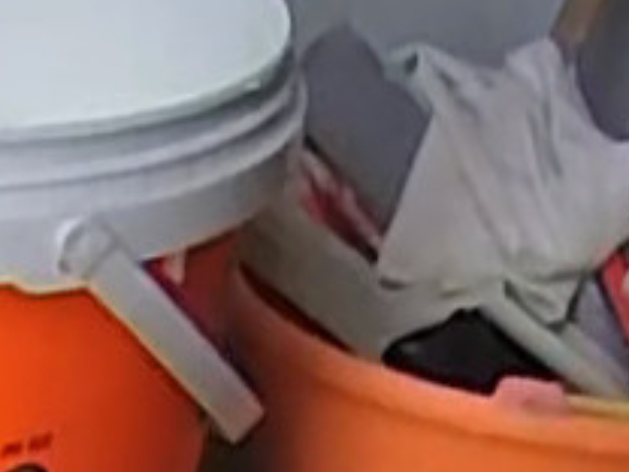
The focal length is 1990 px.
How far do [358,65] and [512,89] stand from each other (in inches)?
3.47

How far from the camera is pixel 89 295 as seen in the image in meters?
0.583

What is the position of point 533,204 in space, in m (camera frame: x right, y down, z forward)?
(0.110, -0.016, 1.001)

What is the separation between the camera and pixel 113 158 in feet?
1.859

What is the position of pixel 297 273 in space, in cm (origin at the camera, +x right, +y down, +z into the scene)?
(-0.8, 1.8, 97.0)

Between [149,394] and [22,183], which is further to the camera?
[149,394]

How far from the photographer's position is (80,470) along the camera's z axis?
2.050ft

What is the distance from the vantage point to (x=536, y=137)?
3.228 ft

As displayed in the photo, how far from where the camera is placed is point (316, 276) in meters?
0.972

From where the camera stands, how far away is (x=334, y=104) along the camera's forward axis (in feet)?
3.300

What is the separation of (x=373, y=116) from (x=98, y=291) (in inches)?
17.08

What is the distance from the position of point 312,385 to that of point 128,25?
0.240 meters

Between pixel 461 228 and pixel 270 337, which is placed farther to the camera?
pixel 461 228

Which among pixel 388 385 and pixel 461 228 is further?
pixel 461 228

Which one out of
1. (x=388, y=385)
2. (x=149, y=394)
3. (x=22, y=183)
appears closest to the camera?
(x=22, y=183)

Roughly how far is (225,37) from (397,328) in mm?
207

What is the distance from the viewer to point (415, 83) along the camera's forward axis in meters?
0.993

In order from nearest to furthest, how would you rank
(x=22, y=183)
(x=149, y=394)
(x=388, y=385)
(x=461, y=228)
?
(x=22, y=183) → (x=149, y=394) → (x=388, y=385) → (x=461, y=228)

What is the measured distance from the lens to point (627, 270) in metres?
0.956

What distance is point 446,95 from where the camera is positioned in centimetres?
97.7

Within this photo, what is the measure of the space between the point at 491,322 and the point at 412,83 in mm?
131

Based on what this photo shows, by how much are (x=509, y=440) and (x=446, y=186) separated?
0.619ft

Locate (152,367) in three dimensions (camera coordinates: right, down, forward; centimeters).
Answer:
(-5.1, 4.2, 63.1)
